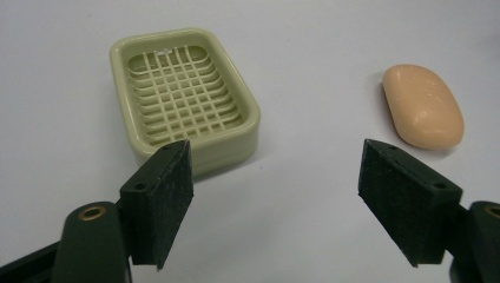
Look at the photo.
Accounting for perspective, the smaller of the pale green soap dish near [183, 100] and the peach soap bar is the peach soap bar.
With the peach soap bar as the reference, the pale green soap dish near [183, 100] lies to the left in the picture.
